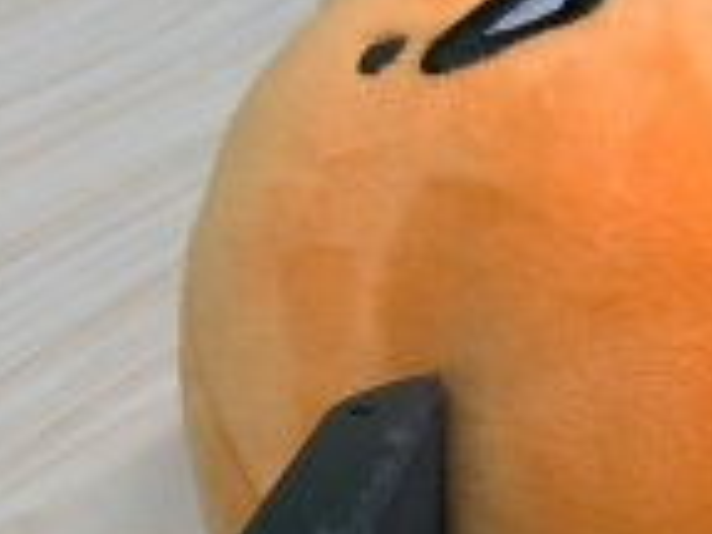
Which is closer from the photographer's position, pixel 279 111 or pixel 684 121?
pixel 684 121

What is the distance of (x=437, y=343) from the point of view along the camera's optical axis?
0.310ft

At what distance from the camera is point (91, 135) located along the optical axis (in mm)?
283

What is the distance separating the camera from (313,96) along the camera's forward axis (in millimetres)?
116

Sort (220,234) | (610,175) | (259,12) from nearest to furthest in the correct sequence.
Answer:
(610,175), (220,234), (259,12)

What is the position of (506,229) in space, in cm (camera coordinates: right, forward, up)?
(1.3, 9.2, 0.3)

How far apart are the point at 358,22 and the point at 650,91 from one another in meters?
0.041

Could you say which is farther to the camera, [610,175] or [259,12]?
[259,12]

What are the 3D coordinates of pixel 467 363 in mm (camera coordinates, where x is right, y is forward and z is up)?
(10, 92, -8)

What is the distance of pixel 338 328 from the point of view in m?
0.101

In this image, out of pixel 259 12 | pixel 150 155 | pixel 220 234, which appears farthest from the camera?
pixel 259 12

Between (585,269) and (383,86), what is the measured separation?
0.031 metres

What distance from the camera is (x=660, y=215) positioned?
85 mm

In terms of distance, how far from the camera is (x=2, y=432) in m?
0.214

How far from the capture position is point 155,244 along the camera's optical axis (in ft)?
0.821

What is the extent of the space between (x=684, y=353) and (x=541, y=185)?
19 mm

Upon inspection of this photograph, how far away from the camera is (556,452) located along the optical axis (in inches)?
3.35

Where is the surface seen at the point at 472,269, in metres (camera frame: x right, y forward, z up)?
(0.010, 0.093, 0.000)

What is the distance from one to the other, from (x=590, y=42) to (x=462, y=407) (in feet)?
0.114

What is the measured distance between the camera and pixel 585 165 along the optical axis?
0.089 metres

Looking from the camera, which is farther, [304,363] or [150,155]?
[150,155]

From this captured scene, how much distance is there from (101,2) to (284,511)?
0.280 meters

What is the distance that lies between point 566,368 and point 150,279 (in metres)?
0.167
